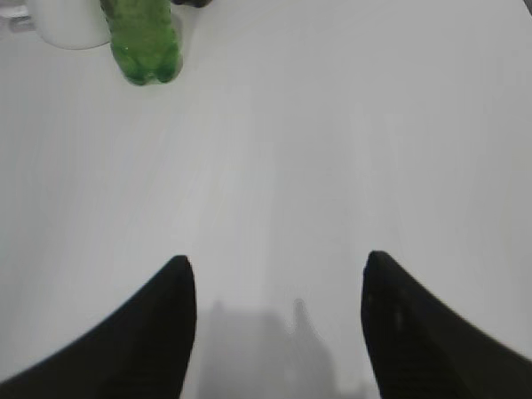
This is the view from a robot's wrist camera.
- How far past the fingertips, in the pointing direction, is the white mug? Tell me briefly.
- 32.4 centimeters ahead.
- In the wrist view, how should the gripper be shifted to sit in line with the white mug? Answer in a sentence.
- The move is 18.2 centimeters to the left and 5.1 centimeters up.
